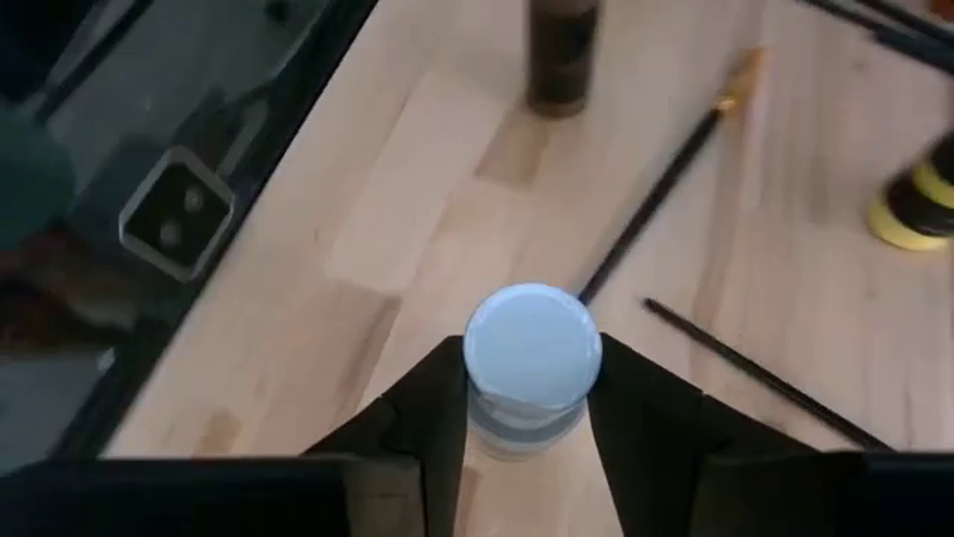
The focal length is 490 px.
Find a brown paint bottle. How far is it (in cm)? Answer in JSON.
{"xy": [555, 35], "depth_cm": 20.8}
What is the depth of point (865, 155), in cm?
23.0
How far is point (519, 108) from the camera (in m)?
0.258
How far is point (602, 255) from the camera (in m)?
0.217
